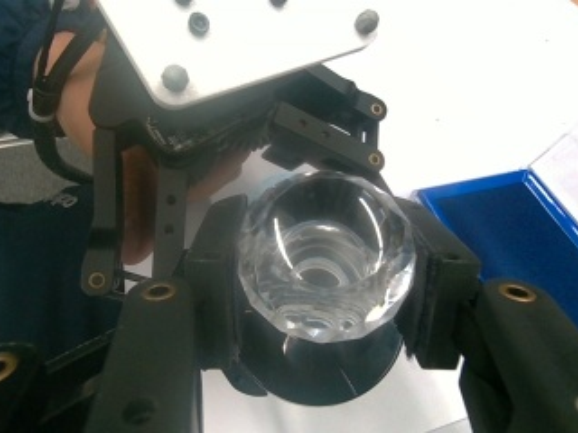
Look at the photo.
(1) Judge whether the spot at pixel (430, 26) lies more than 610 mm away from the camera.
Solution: no
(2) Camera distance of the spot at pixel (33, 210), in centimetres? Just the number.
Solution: 28.7
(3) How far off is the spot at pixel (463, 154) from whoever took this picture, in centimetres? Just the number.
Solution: 29.2
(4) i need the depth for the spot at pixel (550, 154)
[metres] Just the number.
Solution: 0.297
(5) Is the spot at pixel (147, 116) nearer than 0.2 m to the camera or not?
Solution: yes
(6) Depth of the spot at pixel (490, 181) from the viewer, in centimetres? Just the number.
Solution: 25.6
